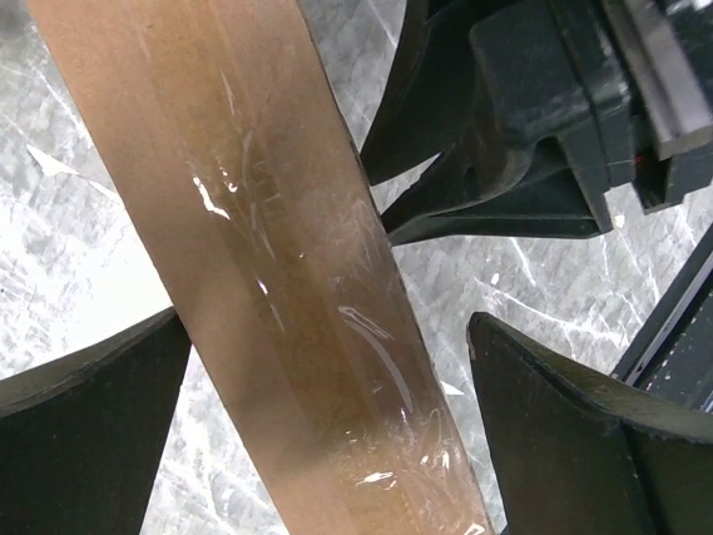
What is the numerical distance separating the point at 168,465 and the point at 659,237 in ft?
1.301

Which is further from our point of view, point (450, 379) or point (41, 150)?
point (450, 379)

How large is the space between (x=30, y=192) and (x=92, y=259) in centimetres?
5.1

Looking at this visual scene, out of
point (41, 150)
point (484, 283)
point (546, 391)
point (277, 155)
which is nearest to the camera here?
point (546, 391)

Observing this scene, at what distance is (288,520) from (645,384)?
0.363 m

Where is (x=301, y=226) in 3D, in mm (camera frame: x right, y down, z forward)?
(-15, -11, 129)

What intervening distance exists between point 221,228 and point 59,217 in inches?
8.43

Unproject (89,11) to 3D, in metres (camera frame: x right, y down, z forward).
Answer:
(-0.062, -0.060, 0.112)

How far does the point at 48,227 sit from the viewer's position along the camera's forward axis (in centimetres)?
28.5

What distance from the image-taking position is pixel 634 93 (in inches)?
2.72

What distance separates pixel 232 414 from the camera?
0.138m

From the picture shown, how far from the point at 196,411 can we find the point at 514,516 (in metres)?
0.263

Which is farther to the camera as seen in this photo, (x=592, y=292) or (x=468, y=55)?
(x=592, y=292)

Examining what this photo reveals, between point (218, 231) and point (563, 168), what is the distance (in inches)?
3.31

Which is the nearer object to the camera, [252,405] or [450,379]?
[252,405]

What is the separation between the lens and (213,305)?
130mm

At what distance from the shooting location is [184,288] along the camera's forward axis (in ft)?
0.419

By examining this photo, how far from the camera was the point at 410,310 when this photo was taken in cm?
14.1

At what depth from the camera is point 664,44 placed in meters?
0.066

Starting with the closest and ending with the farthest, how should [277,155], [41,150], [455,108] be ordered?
1. [277,155]
2. [455,108]
3. [41,150]

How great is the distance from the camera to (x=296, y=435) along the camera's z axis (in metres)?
0.142

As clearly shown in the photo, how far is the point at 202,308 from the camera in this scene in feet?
0.425

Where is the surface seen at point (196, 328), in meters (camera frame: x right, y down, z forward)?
(-0.043, 0.016, 0.130)
